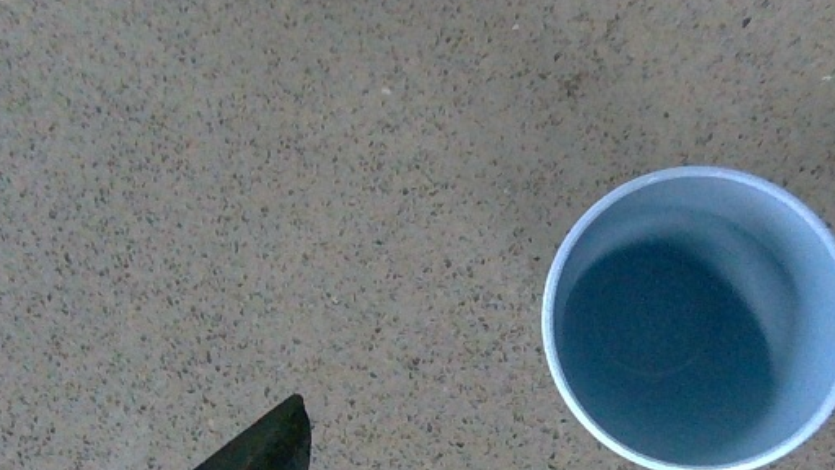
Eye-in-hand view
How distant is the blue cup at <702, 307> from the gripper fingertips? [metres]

0.174

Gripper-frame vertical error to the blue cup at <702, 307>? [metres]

down: 0.070

